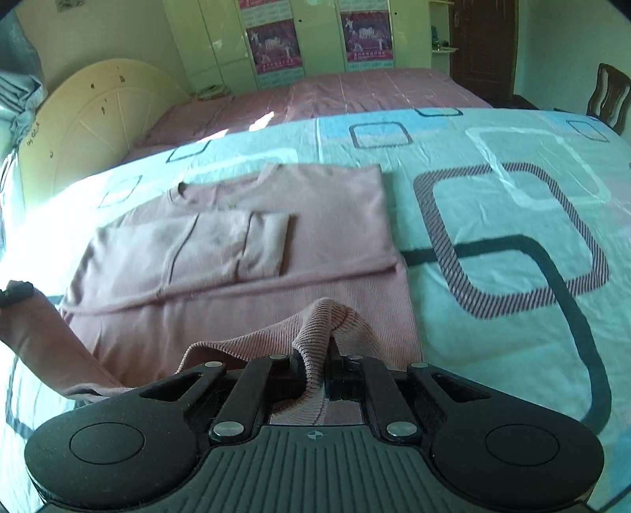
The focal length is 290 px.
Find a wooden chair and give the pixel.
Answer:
[609, 99]

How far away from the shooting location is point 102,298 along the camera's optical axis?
0.34 m

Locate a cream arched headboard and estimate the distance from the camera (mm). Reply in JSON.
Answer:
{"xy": [99, 115], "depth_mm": 1039}

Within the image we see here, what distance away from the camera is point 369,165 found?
15.63 inches

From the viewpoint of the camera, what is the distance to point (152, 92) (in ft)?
4.80

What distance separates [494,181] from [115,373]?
0.56 meters

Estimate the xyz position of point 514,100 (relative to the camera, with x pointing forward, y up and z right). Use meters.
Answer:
(2.256, 1.891, 2.187)

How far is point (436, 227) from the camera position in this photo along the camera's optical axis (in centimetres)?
33.1

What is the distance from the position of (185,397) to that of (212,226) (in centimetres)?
34.1

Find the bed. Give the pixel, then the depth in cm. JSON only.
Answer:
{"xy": [513, 166], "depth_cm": 37.6}

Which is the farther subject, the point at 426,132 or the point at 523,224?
the point at 426,132

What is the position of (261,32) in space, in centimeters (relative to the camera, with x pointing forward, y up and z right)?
(171.9, 189.2, -42.1)

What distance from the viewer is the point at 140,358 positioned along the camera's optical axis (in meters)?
0.27

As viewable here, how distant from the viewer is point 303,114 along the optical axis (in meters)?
1.13

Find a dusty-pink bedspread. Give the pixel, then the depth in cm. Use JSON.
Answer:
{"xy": [335, 95], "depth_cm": 128.3}

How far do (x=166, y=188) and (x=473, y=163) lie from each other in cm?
54.4

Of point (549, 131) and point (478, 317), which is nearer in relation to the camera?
point (478, 317)

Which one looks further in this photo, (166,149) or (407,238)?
(166,149)

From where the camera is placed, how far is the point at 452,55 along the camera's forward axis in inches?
81.12

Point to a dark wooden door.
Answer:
(481, 43)

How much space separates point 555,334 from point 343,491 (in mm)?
291

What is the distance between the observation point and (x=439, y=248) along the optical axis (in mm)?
311
